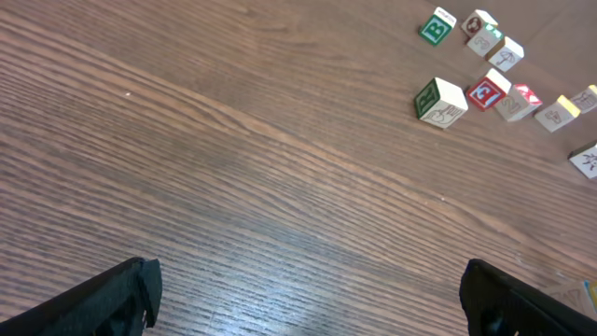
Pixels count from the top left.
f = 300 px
**Question:** Given the letter cube at (562, 112) and the numbered cube at (440, 102), return the one closer to the camera.
**Answer:** the numbered cube

**Question:** teleop here, will the numbered cube at (440, 102) fit between the pads at 0.8in open?
**Answer:** no

